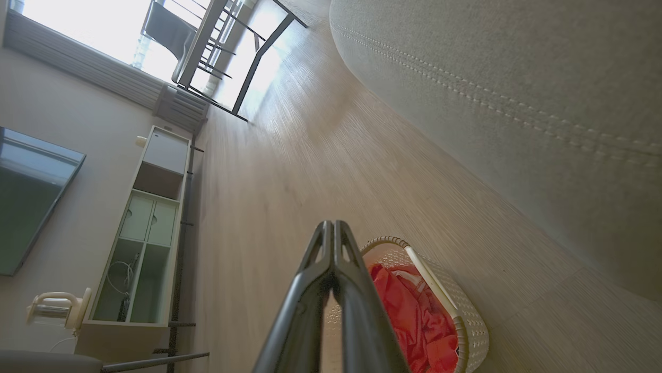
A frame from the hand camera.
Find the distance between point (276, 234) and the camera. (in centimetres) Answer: About 103 cm
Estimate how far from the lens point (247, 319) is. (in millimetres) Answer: About 1008 mm
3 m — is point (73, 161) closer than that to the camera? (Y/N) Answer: Y
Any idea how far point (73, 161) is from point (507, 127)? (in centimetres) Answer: About 296 cm
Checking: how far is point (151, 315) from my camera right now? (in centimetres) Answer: About 147 cm
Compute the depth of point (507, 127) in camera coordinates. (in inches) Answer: About 7 in
